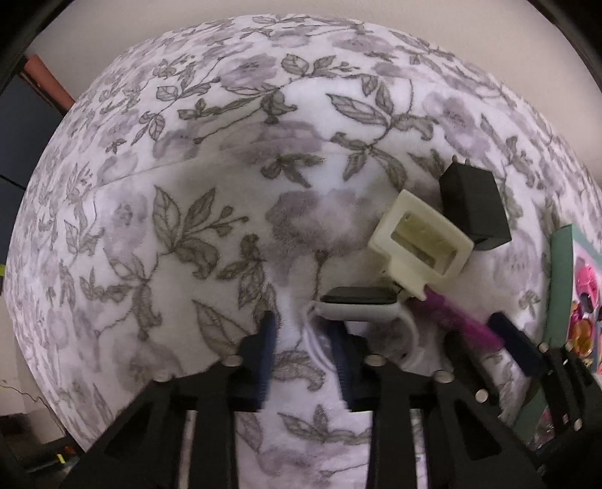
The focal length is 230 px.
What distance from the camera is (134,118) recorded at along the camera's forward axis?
7.01 inches

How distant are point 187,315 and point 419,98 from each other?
0.255m

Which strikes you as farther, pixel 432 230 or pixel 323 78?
pixel 323 78

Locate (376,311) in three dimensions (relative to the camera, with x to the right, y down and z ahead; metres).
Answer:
(0.034, 0.024, 0.097)

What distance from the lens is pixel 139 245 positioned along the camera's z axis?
14.4 centimetres

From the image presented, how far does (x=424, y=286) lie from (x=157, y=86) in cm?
34.2

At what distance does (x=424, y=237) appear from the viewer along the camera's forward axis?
0.379 feet

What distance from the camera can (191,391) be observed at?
6.3 cm

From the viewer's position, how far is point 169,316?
0.134 metres

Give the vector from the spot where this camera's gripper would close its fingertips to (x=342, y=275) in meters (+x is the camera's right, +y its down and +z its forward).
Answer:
(0.025, -0.025, 0.001)

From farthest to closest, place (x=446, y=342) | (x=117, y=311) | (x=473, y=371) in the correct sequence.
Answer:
(x=117, y=311), (x=446, y=342), (x=473, y=371)

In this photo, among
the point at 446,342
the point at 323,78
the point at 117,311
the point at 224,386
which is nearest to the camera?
the point at 224,386

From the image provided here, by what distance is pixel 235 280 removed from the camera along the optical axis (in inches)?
5.34

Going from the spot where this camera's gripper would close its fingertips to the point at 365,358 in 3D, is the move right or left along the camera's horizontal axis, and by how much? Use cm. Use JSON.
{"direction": "right", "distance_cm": 2.6}

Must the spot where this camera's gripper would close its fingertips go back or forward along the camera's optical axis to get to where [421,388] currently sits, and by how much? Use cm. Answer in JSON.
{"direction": "back", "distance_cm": 6.7}

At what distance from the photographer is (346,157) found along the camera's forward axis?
133mm

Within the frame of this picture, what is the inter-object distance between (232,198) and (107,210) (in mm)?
129

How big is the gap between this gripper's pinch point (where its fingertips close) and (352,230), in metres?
0.061

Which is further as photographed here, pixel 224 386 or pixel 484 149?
pixel 484 149

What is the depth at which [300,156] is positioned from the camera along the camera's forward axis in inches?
5.33

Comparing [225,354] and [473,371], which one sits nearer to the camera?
[473,371]

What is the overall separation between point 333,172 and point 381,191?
33mm

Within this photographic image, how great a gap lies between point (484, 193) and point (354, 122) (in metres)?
0.106

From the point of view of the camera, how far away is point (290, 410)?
11.9 cm

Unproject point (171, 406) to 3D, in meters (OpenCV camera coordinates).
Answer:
(-0.041, 0.047, 0.054)

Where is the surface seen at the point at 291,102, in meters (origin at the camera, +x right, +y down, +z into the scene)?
(-0.007, -0.127, 0.159)

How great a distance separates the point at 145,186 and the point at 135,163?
5.1cm
